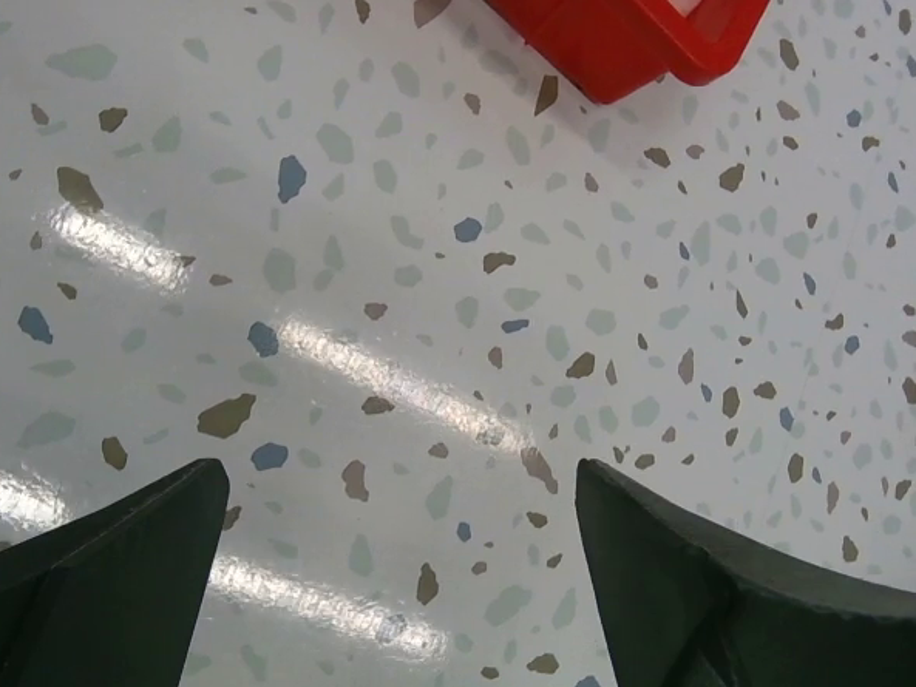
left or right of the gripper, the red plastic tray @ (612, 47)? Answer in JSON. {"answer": "right"}
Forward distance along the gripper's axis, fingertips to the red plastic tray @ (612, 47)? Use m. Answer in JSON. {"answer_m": 0.220}
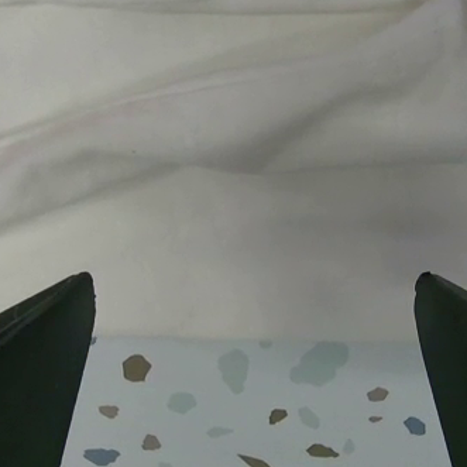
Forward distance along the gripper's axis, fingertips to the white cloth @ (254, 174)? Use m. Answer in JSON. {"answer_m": 0.054}
